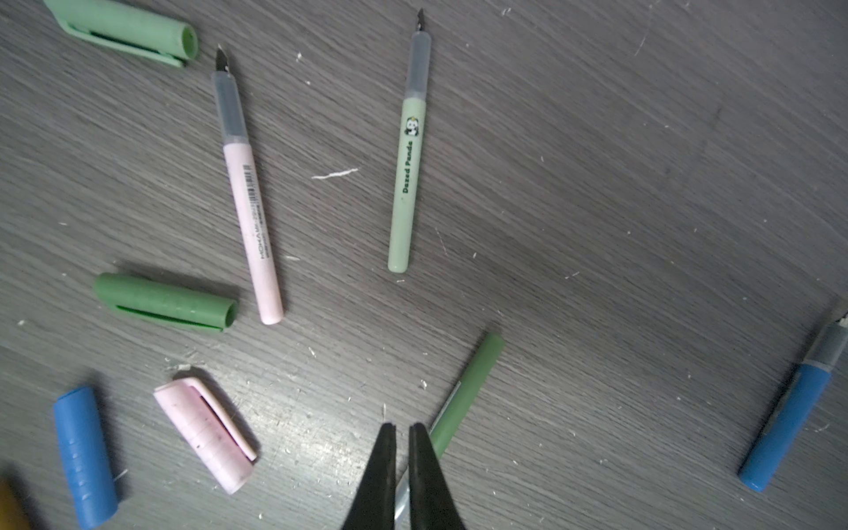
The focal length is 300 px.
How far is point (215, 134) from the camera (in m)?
0.14
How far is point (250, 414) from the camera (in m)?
0.15
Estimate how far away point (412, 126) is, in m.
0.14
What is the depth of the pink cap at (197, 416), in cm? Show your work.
Actual span ≈ 5.7 cm
Edges: (171, 381), (247, 480)
Span in pixels = √((247 − 171)² + (480 − 381)²) = 125 px
Depth = focal length × actual span / span in pixels = 300 × 5.7 / 125 = 13.7 cm
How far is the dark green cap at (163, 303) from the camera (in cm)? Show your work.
Actual span ≈ 1.7 cm
Edges: (159, 322), (168, 284)
Span in pixels = √((168 − 159)² + (322 − 284)²) = 39 px
Depth = focal length × actual span / span in pixels = 300 × 1.7 / 39 = 13.1 cm
